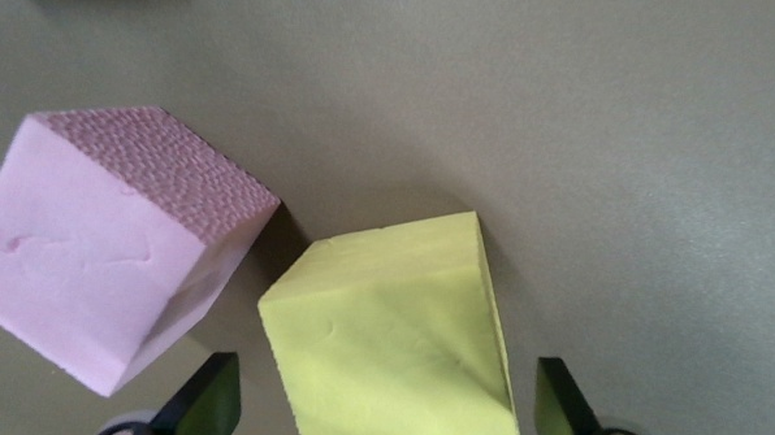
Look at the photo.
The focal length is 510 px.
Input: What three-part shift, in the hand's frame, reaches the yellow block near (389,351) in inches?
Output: right: 0.1 inches, then up: 0.8 inches, then back: 0.9 inches
